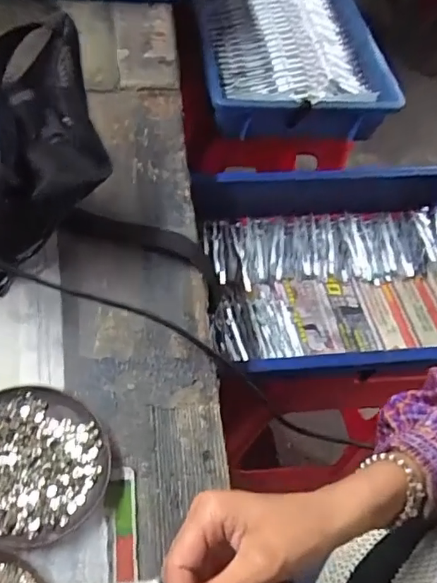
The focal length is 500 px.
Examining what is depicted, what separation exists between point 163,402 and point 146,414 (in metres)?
0.018

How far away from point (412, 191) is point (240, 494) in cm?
59.0

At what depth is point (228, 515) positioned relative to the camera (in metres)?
0.288

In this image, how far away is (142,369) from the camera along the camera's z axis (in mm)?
413

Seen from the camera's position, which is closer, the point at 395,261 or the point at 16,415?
the point at 16,415

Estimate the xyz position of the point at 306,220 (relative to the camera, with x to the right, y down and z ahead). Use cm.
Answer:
(11.3, -9.3, 75.9)

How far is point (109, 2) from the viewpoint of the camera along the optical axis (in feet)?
2.248

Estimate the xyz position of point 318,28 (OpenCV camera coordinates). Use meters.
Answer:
(0.149, -0.423, 0.929)

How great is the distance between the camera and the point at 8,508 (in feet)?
1.018

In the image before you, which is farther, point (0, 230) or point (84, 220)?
point (84, 220)

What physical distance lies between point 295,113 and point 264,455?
2.094ft

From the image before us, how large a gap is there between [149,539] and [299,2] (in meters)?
0.896

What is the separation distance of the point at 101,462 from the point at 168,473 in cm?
5.3

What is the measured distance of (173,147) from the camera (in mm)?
568

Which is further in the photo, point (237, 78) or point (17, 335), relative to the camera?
point (237, 78)

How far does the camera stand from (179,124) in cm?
59.7

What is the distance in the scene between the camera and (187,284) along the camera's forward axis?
46.8 centimetres

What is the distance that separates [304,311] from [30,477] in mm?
433

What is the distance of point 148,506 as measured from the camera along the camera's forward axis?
350mm

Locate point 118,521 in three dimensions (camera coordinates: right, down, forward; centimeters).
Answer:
(-7.1, 16.4, 33.4)

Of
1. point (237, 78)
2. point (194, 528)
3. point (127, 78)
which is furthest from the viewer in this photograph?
point (237, 78)

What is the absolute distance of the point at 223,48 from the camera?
85.6 cm

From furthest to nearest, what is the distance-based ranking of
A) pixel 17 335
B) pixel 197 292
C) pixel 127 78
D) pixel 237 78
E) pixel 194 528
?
1. pixel 237 78
2. pixel 127 78
3. pixel 197 292
4. pixel 17 335
5. pixel 194 528
